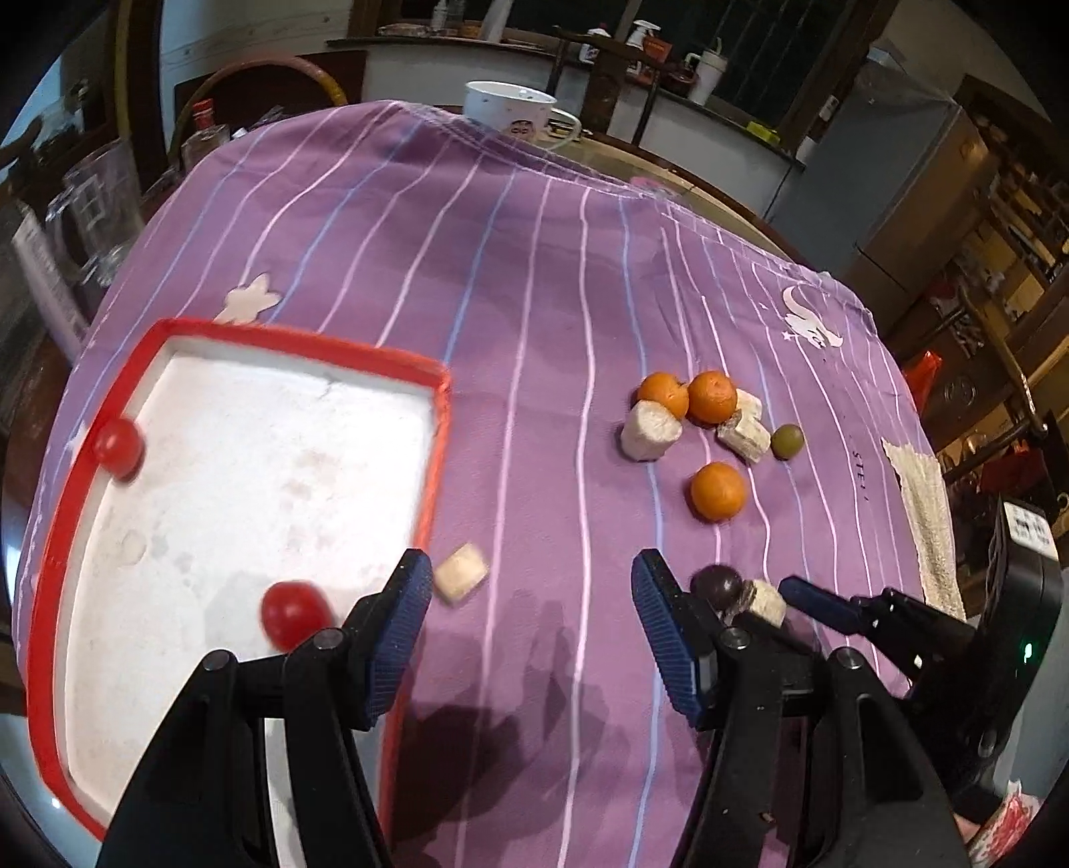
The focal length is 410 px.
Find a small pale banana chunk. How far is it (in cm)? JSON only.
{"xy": [459, 573], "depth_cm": 16.1}
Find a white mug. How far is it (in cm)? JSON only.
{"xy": [510, 111], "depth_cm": 32.0}
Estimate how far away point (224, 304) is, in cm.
21.6
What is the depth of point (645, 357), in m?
0.28
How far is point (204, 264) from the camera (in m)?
0.22
